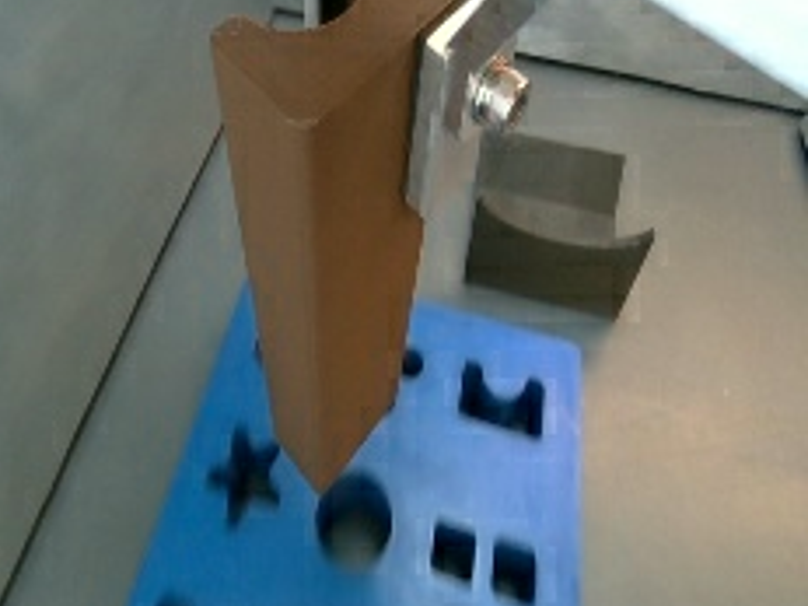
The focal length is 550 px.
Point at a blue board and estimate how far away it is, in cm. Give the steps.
Pixel: (449, 548)
Edge pixels: (173, 488), (578, 488)
Apparent span = 578 - 173 = 405 px
True span ~ 23.2 cm
Depth = focal length * true span / apparent span = 550 * 23.2 / 405 = 31.5 cm
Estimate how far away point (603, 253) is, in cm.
38.4
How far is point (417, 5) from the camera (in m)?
0.123
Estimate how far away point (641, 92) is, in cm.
54.9
